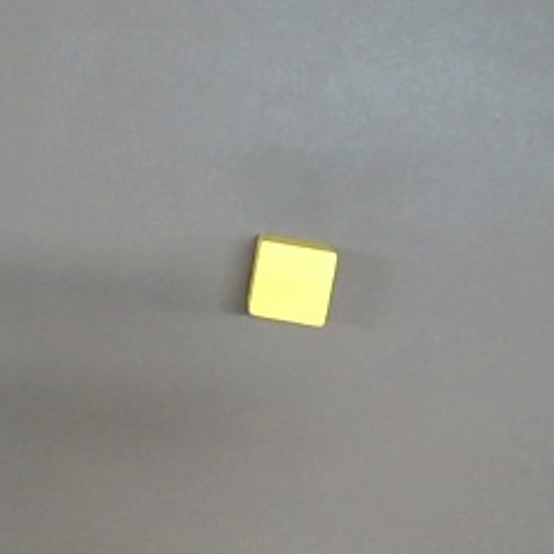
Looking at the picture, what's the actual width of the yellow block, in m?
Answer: Roughly 0.051 metres.
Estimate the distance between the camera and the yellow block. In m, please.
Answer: Roughly 0.580 metres.
